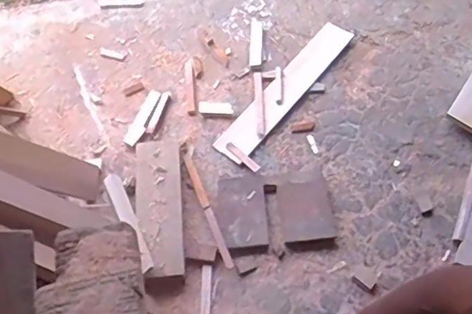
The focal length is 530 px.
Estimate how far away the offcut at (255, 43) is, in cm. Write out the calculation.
Edge pixels: (256, 19), (254, 67)
True size ~ 16.6 cm
Apparent size = sqrt((256 - 254)**2 + (67 - 19)**2) = 48 px
Depth = focal length * true size / apparent size = 530 * 16.6 / 48 = 183.3 cm
